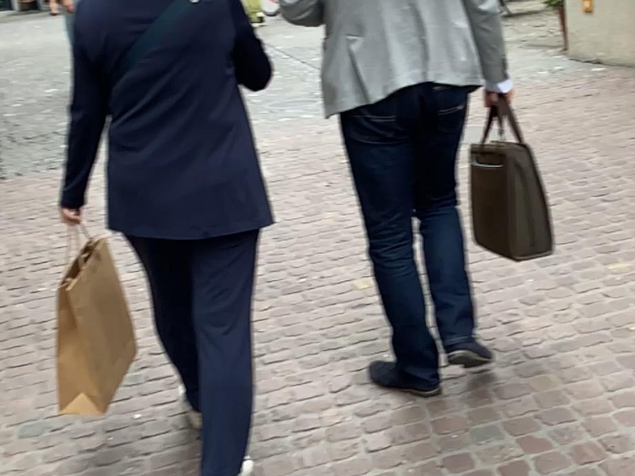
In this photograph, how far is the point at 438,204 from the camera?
3167 mm

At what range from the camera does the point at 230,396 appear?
295 cm

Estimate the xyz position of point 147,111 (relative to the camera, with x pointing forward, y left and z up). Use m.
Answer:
(2.68, 0.41, 0.31)

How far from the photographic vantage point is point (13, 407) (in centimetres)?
371

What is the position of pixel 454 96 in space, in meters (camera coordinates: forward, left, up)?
(3.01, -0.38, 0.39)

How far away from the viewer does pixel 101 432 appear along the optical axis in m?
3.43

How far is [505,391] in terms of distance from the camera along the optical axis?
3239 millimetres

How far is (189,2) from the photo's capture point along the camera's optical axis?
2.62m

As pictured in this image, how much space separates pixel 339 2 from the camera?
2871 millimetres

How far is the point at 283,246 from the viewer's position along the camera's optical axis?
491cm

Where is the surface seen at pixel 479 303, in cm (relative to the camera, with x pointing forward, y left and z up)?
(391, -58, -23)

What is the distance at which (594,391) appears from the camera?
10.3 feet
